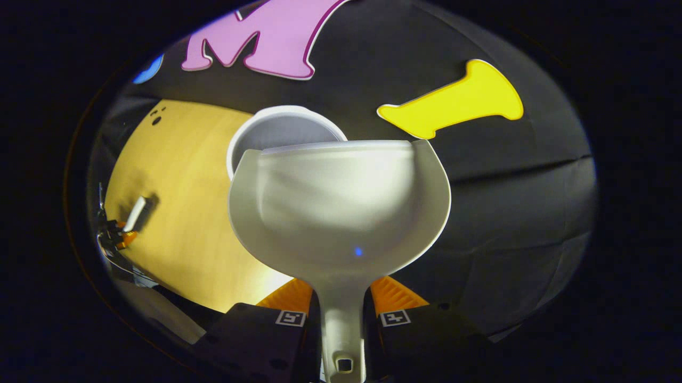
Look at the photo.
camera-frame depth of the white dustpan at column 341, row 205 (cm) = 17.3
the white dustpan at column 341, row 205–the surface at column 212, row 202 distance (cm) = 44.8
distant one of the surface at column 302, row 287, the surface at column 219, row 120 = surface at column 219, row 120
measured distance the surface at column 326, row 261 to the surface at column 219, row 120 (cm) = 65.1
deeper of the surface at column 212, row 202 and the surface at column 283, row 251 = surface at column 212, row 202
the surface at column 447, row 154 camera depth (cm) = 38.7
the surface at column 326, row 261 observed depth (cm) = 14.6
